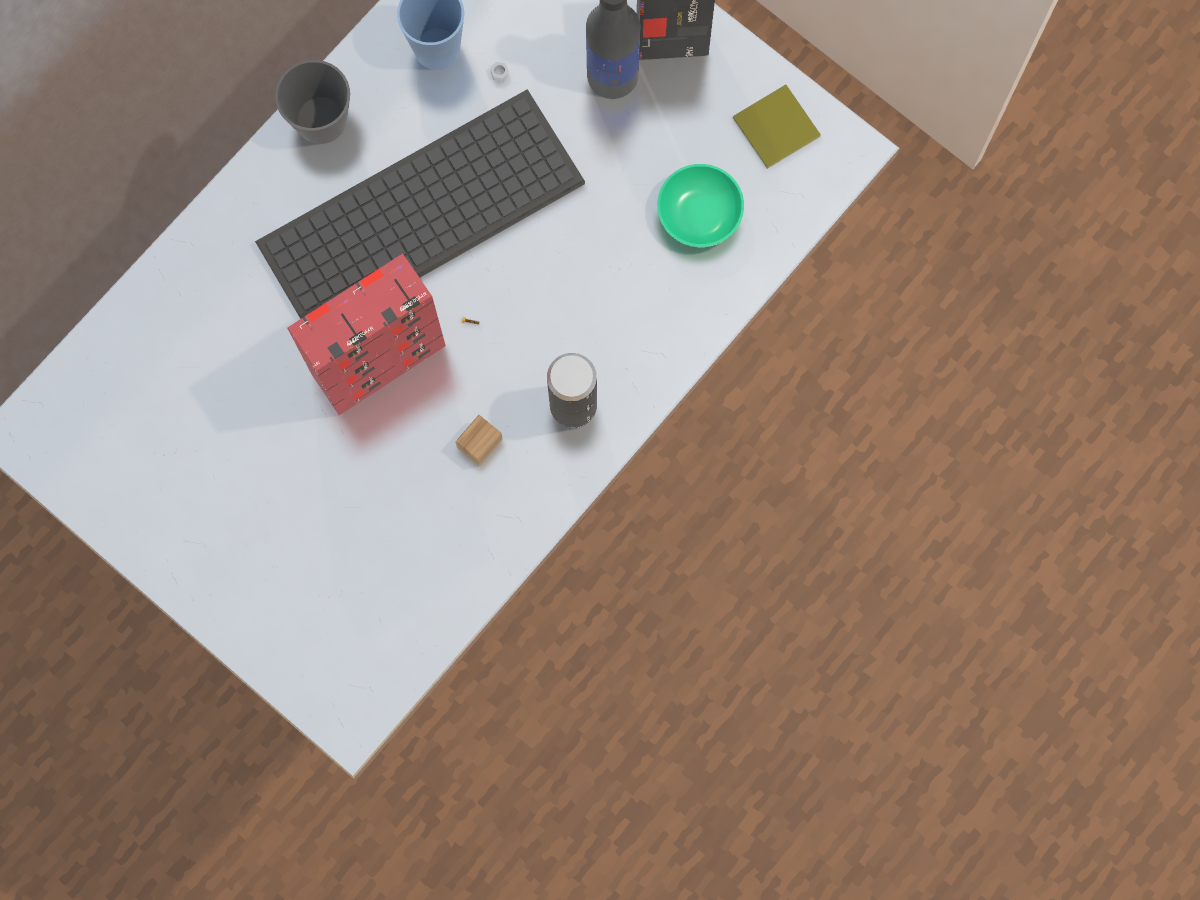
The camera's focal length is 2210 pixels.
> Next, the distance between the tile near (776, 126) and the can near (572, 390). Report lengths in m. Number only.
0.43
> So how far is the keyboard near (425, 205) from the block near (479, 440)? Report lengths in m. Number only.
0.29
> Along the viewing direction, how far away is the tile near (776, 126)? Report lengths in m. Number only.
2.54
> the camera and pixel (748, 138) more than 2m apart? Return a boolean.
true
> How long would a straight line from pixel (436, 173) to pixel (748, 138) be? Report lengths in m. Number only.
0.36
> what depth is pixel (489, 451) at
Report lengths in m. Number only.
2.45
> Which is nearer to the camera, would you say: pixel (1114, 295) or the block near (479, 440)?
block near (479, 440)
